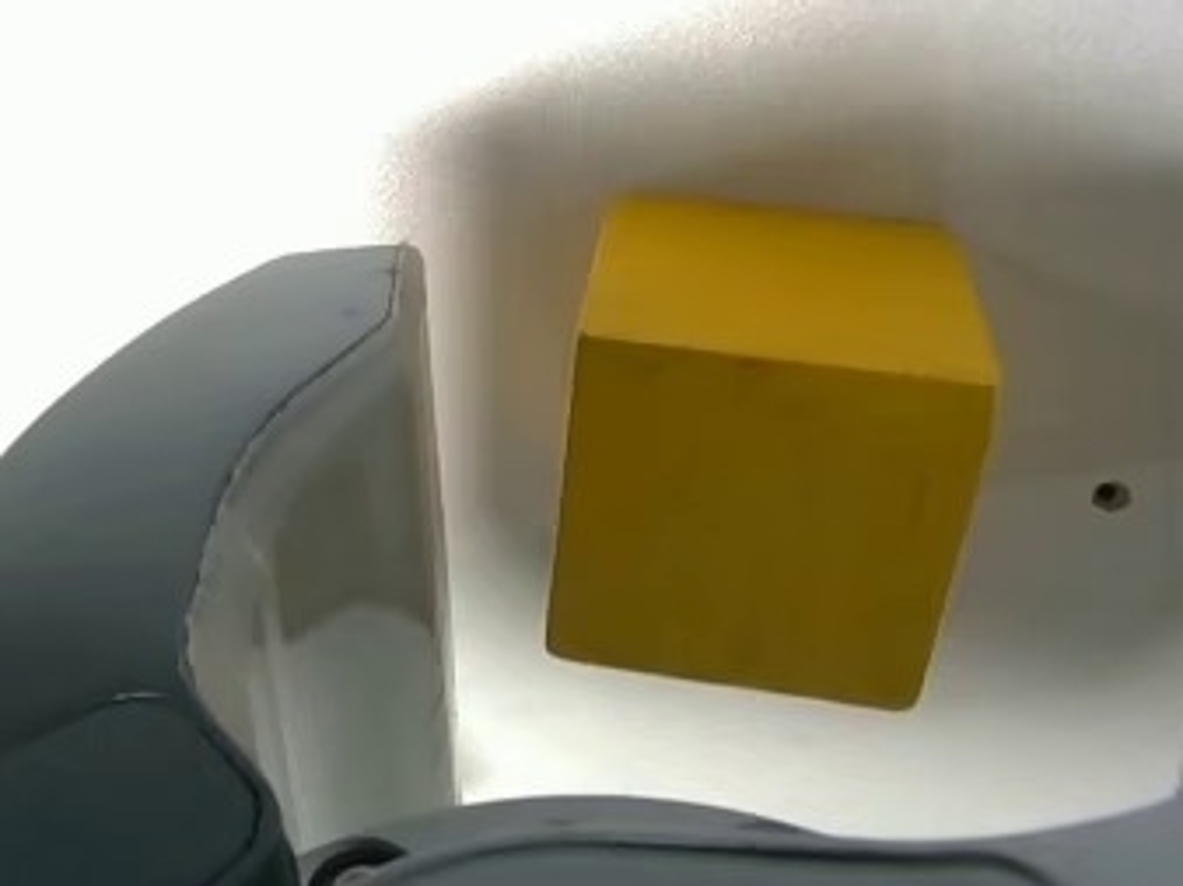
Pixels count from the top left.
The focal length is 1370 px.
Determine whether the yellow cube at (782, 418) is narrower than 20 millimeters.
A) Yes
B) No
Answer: B)
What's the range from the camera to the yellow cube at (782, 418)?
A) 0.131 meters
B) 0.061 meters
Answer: A)
